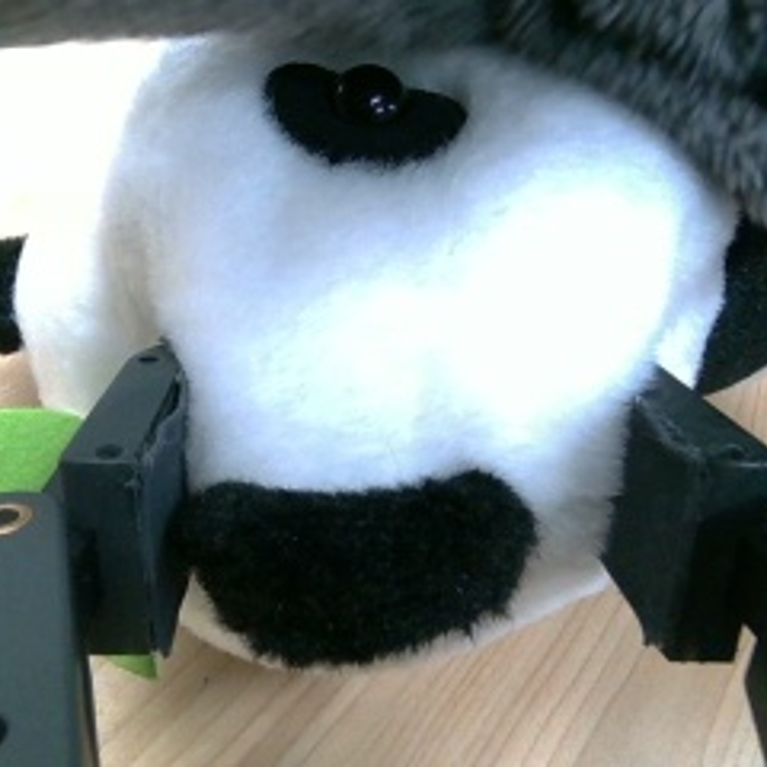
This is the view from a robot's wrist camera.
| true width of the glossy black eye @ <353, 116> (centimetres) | 1.4 |
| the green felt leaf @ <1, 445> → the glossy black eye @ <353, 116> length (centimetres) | 8.3 |
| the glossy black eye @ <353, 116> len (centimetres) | 2.7 |
